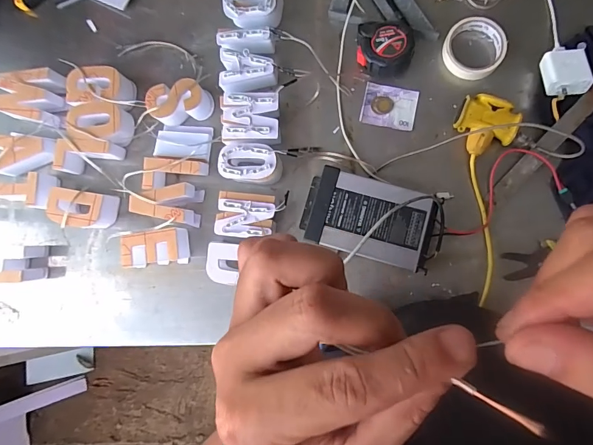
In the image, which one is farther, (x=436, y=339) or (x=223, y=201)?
(x=223, y=201)

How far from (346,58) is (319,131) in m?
0.124

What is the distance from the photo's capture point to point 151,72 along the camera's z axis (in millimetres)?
645

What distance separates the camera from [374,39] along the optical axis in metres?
0.566

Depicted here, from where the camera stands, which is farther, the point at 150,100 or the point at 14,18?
the point at 14,18

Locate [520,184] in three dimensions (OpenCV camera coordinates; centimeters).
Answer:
(33.3, -5.6, 54.9)

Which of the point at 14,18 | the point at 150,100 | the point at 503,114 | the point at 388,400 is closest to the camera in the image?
the point at 388,400

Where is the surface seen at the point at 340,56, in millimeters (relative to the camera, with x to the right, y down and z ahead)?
(71, -264, 596)

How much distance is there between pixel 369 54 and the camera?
1.871ft

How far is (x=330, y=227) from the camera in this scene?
21.35 inches

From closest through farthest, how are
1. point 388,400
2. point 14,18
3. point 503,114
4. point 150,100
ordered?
point 388,400, point 503,114, point 150,100, point 14,18

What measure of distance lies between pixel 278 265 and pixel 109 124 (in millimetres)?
557

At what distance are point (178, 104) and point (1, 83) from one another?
0.950 feet

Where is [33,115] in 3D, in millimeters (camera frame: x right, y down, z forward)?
(-409, -169, 623)

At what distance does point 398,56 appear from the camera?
0.563 m

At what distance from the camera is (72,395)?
1.435 m

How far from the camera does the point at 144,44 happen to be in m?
0.650

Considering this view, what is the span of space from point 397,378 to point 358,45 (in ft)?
1.837

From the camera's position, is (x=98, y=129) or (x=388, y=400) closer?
(x=388, y=400)

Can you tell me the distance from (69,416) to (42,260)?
1051 millimetres

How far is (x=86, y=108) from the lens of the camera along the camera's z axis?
0.612 m

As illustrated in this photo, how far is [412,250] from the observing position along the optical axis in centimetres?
52.5

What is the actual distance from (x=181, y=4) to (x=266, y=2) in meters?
0.171
